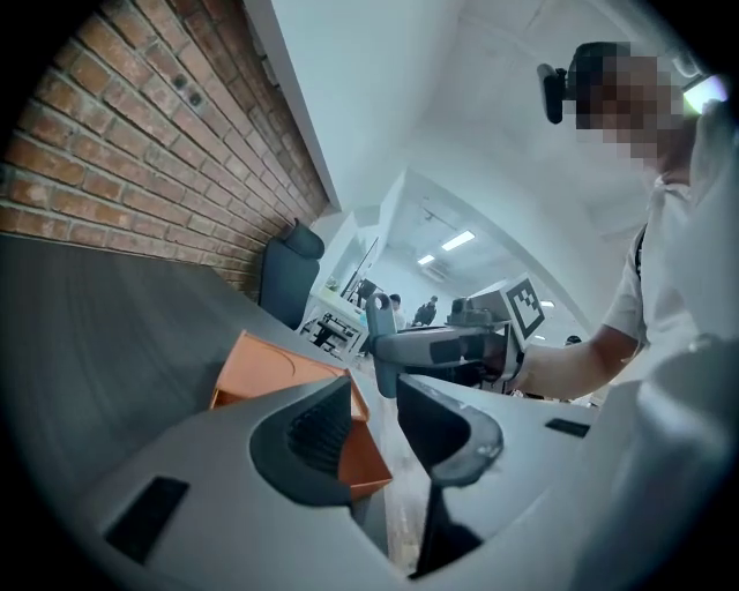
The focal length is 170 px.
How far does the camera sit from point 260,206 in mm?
659

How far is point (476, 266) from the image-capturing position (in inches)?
156.30

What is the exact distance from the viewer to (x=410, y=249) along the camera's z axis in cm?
450.6

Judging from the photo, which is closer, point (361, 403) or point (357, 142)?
point (361, 403)

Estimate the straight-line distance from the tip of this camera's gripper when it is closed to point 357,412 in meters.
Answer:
0.224

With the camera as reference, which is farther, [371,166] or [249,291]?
[371,166]

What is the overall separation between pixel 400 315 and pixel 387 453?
9.690ft

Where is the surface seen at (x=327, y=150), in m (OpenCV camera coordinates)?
(-0.193, -0.627, 0.635)

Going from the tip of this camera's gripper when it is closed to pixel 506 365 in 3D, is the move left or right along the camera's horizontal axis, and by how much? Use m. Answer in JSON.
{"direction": "right", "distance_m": 0.117}

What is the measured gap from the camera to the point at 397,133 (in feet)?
3.728

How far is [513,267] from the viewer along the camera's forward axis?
3.148 metres

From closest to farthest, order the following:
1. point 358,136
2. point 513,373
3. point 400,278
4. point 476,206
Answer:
point 513,373, point 358,136, point 476,206, point 400,278

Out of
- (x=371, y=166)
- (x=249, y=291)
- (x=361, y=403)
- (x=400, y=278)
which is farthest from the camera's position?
(x=400, y=278)

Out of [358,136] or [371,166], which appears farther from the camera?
[371,166]

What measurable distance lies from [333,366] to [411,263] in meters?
4.409

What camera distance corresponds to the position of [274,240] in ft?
2.468

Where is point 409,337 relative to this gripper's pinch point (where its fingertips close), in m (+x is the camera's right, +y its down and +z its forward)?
(0.024, -0.015, 0.032)

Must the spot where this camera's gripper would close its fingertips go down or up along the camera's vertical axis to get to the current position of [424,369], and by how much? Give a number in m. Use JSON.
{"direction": "down", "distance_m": 0.020}

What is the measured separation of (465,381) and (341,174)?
3.536 ft

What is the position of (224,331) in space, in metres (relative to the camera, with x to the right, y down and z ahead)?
(-0.343, 0.093, 0.334)

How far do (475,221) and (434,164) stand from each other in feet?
2.146

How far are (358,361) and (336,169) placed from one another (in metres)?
2.458

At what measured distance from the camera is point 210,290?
1.418 ft

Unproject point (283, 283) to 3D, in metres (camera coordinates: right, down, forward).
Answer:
(-0.472, -0.047, 0.883)

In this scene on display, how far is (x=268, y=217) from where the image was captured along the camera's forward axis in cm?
74.9

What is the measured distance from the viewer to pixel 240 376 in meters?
0.191

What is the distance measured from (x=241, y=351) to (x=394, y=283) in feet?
14.337
